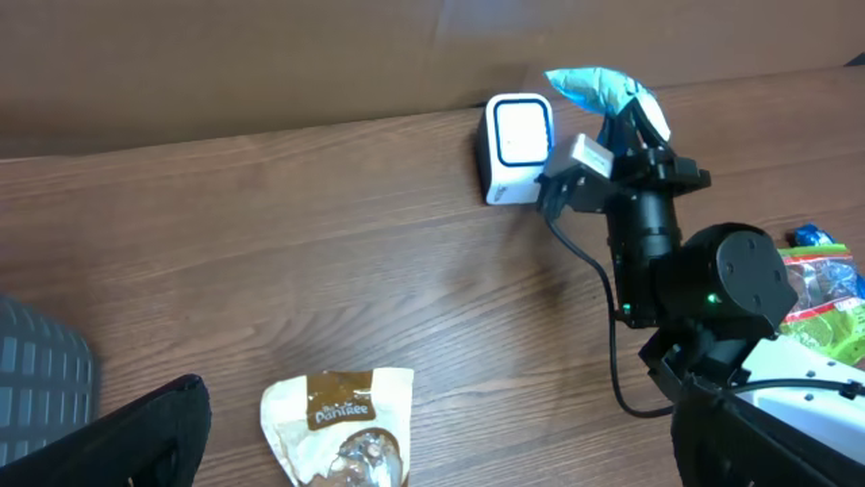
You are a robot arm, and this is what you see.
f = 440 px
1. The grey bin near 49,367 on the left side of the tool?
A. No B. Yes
B.
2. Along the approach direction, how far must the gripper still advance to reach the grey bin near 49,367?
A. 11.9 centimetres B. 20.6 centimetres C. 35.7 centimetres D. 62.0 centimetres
B.
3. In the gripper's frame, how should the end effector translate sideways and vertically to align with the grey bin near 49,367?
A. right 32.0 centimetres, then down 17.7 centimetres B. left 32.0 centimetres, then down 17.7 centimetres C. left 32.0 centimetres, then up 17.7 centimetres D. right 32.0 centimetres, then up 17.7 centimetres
B.
